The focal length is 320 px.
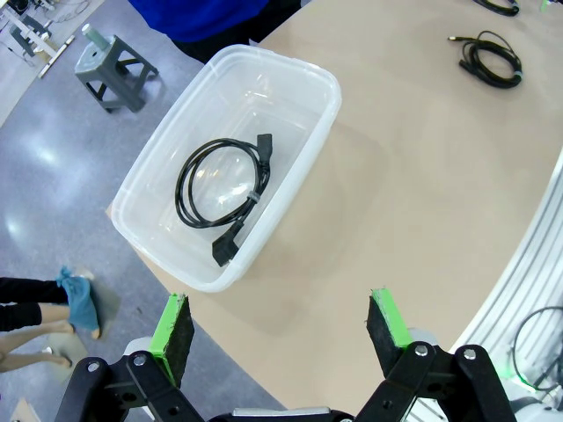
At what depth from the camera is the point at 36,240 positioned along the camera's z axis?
5.651 ft

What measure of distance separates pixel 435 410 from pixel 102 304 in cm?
163.5

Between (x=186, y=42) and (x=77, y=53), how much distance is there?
7.765 feet

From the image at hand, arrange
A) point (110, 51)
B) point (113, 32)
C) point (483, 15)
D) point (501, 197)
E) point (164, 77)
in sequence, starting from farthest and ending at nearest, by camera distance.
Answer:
point (113, 32) → point (164, 77) → point (110, 51) → point (483, 15) → point (501, 197)

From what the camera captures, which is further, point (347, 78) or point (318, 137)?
point (347, 78)

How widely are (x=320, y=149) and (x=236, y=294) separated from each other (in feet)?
0.851

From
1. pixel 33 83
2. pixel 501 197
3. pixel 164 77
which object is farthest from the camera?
pixel 33 83

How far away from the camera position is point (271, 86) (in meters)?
0.491

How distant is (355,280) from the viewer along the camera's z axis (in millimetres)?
441

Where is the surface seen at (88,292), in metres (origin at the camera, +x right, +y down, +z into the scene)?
(-1.027, 0.403, 1.464)

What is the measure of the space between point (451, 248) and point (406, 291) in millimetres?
94

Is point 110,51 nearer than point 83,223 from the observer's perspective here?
Yes

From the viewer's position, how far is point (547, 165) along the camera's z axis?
416mm

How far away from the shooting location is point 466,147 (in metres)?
0.454

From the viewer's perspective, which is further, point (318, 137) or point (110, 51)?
point (110, 51)

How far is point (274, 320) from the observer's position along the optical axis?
1.467 feet

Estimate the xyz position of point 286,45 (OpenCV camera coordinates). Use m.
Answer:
(0.012, -0.338, 0.566)

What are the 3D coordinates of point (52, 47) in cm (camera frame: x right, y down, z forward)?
(-217.6, -161.8, 216.7)

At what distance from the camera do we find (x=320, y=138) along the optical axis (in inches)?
15.82

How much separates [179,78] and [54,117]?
1170 mm

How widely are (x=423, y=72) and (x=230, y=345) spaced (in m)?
0.568

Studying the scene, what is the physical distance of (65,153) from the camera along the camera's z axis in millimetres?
1834

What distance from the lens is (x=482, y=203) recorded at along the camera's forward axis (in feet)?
1.407
